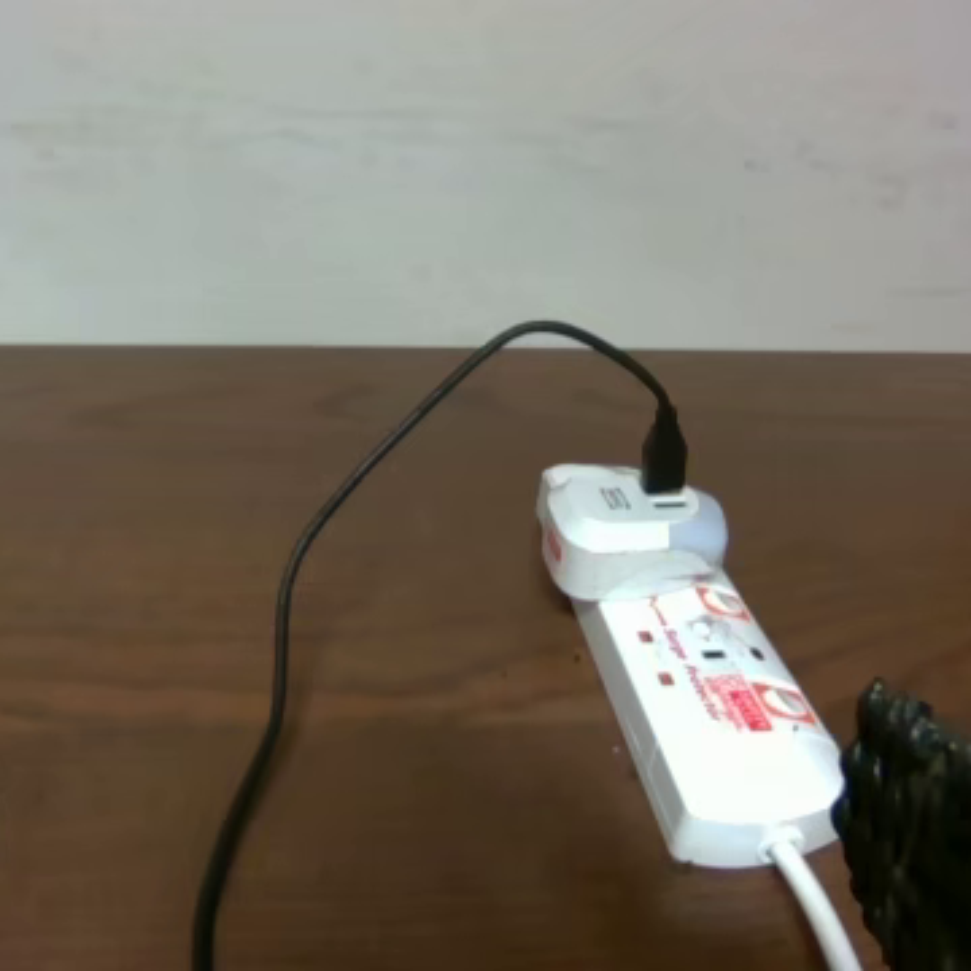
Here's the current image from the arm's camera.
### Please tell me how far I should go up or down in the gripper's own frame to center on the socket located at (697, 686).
Move 4.9in down.

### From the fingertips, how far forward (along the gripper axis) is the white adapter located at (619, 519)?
The white adapter located at (619, 519): 9.3in.

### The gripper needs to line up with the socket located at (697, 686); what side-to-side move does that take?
My estimate is 4.2in right.

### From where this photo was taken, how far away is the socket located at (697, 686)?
Around 12.2in.

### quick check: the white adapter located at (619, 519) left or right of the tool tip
From what I can see, right.

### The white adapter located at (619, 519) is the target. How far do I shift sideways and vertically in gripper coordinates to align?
Go 3.5in right and 3.4in down.

